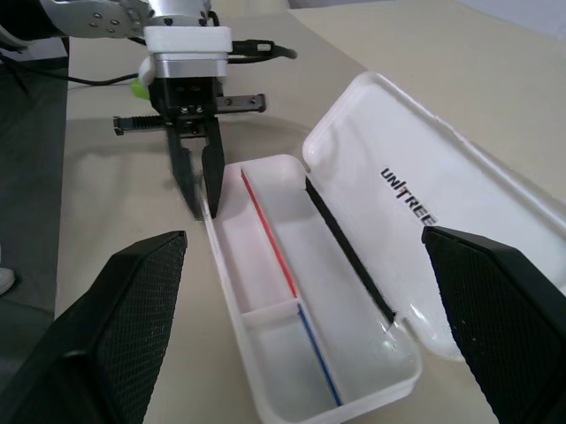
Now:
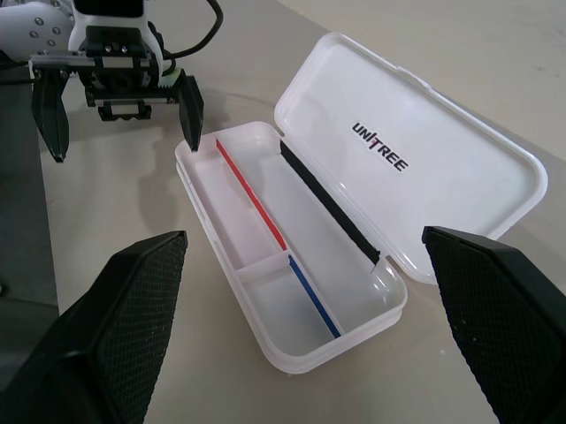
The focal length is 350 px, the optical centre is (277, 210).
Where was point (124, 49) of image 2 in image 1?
moved
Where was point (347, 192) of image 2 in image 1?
[368, 241]
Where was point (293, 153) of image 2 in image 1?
[316, 191]
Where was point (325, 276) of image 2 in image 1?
[334, 332]
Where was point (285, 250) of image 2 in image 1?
[295, 297]
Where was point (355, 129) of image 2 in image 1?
[383, 174]
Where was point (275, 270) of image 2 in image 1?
[282, 318]
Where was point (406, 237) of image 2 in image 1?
[425, 300]
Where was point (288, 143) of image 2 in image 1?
[313, 180]
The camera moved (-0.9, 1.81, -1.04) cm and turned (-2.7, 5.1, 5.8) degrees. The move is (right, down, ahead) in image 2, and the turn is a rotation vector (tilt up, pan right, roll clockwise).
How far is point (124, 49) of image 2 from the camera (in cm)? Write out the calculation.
Match in image 1: it moved, so can't triangulate
Estimated depth ≈ 24.1 cm
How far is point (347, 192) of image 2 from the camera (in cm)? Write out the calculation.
Match in image 1: (368, 241)
Lens distortion: small
Without the rotation = (368, 241) rotated by (2.7, -5.1, -5.8) degrees = (337, 216)
Parallax in y = 216 − 192 = 24 px
Pixels from centre = 216 − 210 = 6 px
Depth = (focal length × move down − pixels from centre × move ahead) ÷ parallax = (350 × 1.81 − 6 × (-1.04)) ÷ 24 = (633.5 − (-6.24)) ÷ 24 = 639.74 ÷ 24 = 26.7 cm
